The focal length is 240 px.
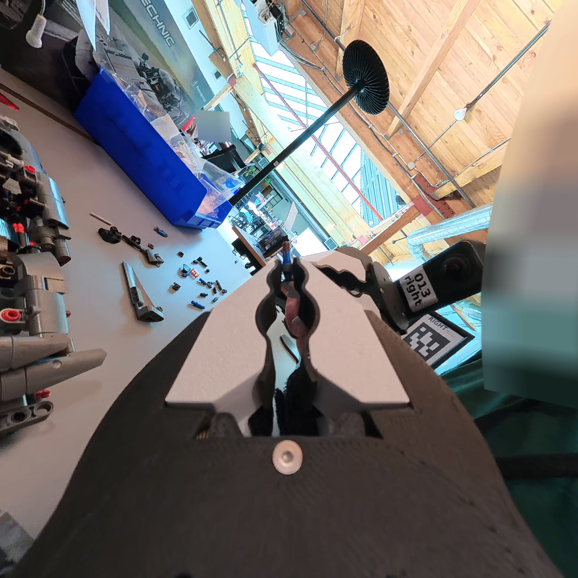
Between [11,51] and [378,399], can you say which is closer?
[378,399]

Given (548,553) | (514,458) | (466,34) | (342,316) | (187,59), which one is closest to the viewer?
(342,316)

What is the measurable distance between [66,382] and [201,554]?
16.7 centimetres

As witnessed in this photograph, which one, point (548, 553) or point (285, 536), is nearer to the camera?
point (285, 536)

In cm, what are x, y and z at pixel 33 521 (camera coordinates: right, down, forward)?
(-11.0, 10.0, 10.4)

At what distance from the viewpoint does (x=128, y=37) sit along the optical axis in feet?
1.42

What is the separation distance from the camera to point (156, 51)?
0.48 m

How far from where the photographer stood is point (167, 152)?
1.502ft

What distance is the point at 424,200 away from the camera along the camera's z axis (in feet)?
13.22

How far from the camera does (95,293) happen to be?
0.21m

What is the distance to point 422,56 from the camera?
2.85m

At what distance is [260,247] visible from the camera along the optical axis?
2.15 metres

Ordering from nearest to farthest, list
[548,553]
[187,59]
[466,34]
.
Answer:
1. [548,553]
2. [187,59]
3. [466,34]

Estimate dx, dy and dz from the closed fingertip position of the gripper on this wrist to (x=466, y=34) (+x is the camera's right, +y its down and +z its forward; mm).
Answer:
(1708, -2427, 2179)

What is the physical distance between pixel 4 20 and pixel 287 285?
0.55 meters

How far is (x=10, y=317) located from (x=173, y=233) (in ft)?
1.27

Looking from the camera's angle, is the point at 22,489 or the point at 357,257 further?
the point at 357,257

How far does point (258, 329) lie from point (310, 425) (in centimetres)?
4.8

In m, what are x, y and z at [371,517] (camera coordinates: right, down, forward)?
(0.014, 0.039, 0.041)

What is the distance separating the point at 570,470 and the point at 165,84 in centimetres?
85.7

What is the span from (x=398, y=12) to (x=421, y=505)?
4298 millimetres

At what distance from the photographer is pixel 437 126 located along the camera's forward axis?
335.3 cm

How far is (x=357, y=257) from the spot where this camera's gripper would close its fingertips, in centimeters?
9.7

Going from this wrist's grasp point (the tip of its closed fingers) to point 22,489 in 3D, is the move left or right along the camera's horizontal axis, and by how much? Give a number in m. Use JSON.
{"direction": "left", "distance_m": 0.118}

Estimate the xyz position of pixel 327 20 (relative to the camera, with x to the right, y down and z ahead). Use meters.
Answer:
(0.577, -4.079, 3.677)

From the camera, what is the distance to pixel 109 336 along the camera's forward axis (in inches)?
7.77

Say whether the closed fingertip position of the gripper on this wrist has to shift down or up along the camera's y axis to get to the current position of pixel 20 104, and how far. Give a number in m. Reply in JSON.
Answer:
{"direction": "up", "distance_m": 0.234}
